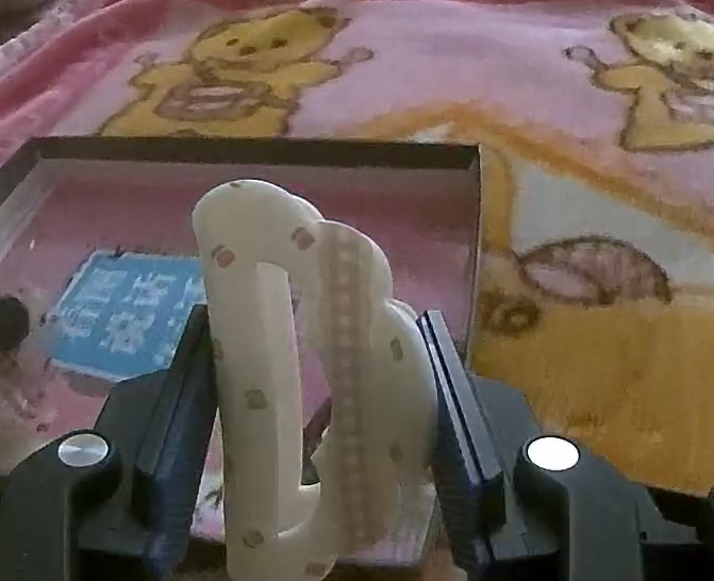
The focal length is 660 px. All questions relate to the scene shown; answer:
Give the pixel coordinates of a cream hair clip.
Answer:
[289, 383]

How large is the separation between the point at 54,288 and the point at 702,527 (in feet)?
1.148

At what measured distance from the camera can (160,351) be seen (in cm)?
30.7

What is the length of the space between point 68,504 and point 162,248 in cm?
30.5

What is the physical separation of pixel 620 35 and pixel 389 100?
20.6 cm

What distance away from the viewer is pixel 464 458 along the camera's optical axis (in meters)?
0.083

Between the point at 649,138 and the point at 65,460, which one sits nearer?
the point at 65,460

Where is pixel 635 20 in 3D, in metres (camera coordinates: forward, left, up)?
(0.482, -0.241, 0.217)

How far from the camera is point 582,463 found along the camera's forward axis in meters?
0.077

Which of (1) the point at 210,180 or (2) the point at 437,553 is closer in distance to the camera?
(2) the point at 437,553

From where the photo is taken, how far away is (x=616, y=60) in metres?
0.446

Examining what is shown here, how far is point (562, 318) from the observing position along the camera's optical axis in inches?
11.85

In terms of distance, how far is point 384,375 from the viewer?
0.104m

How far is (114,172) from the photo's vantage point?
0.399 metres

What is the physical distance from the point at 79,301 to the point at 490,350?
21.6 centimetres

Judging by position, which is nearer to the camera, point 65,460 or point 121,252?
point 65,460

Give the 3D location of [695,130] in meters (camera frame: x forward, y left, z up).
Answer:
(0.378, -0.224, 0.095)

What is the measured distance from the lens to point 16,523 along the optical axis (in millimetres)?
64
